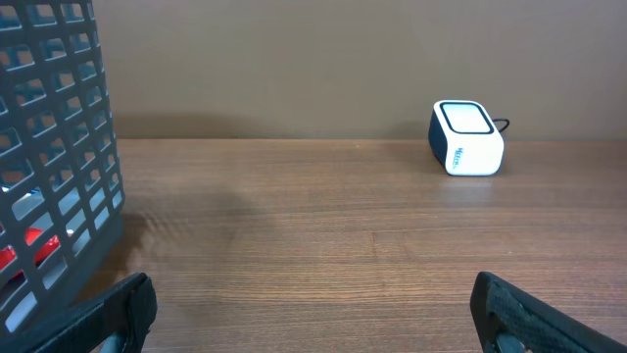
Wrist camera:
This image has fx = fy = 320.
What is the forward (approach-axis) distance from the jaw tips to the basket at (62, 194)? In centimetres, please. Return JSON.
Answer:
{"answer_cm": 16.8}
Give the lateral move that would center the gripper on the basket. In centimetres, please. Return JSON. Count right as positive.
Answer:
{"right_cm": -21.9}
